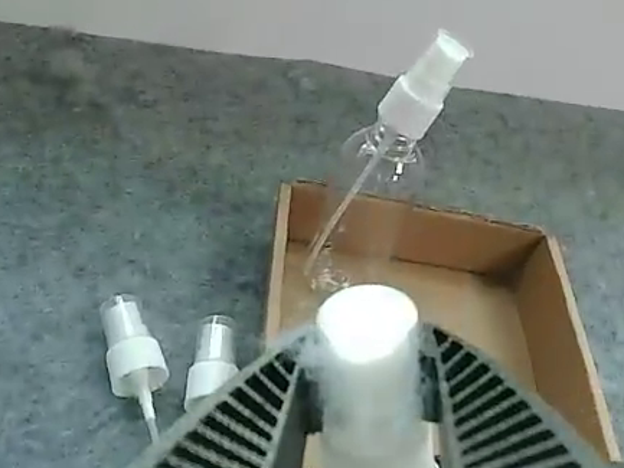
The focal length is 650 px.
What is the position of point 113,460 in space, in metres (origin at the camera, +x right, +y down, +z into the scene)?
(-0.073, 0.083, 0.245)

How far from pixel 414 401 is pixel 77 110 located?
293mm

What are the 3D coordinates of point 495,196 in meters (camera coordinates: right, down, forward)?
(0.108, -0.022, 0.377)

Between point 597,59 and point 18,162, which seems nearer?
point 18,162

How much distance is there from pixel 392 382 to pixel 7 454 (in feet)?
0.60

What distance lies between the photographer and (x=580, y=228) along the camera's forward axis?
0.37 m

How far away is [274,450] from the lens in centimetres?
9.7

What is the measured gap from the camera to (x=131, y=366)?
0.26m

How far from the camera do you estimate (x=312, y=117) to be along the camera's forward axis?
0.39 meters

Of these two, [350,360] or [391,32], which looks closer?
[350,360]

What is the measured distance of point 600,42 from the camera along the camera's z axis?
0.52 meters

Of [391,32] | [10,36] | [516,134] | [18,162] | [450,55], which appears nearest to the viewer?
[450,55]

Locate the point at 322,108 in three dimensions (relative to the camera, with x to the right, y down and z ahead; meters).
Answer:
(0.006, -0.076, 0.396)

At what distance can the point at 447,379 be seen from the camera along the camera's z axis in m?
0.11

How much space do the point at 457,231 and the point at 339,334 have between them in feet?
0.73

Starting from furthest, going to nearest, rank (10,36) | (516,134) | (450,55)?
(516,134) → (10,36) → (450,55)

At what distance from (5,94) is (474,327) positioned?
267mm

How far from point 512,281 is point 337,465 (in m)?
0.24

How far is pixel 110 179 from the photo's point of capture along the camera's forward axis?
330 mm

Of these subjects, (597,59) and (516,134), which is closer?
(516,134)

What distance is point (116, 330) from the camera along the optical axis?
0.857 ft

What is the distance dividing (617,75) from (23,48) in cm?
45.4

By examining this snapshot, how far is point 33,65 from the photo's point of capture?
372mm
